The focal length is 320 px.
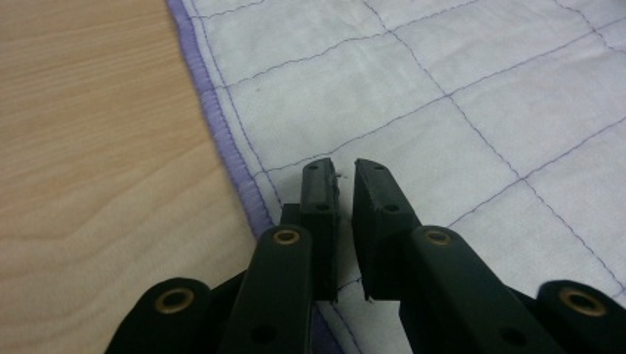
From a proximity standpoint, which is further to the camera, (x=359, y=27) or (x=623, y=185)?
(x=359, y=27)

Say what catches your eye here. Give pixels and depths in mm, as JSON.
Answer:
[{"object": "cloth", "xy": [442, 89], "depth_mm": 143}]

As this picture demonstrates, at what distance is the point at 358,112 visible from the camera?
13.4 cm

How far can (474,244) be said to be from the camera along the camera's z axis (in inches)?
4.36

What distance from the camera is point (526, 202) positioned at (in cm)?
11.9

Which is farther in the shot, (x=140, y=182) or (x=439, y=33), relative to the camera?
(x=439, y=33)

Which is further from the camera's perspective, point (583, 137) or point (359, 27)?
point (359, 27)

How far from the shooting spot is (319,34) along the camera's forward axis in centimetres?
15.5

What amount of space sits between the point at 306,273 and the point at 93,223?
86 mm

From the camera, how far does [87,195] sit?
0.111 meters

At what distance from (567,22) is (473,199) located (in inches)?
5.10

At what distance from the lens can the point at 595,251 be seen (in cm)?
11.2

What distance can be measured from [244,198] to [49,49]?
116 millimetres

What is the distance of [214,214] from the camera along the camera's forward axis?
11.0 cm

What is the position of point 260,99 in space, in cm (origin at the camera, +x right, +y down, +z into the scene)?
(-2.2, -3.3, 13.5)

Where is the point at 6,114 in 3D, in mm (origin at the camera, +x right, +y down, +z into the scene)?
(-119, -25, 124)

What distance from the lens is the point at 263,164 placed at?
12.0 centimetres
